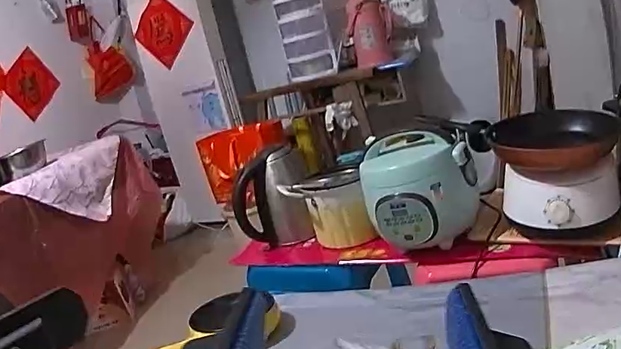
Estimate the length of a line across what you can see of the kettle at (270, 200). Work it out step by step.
Physical size ≈ 23.3 cm
Endpoints: (264, 147), (276, 245)
Apparent size = √((276 - 264)² + (245 - 147)²) = 99 px
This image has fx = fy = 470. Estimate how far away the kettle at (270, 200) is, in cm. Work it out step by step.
Depth = focal length × physical size / apparent size = 470 × 23.3 / 99 = 110.6 cm
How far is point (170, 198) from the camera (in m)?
2.678
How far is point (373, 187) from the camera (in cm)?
86.0
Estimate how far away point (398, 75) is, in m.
2.062
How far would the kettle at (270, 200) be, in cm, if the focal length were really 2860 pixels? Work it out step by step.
Depth = focal length × physical size / apparent size = 2860 × 23.3 / 99 = 673.1 cm
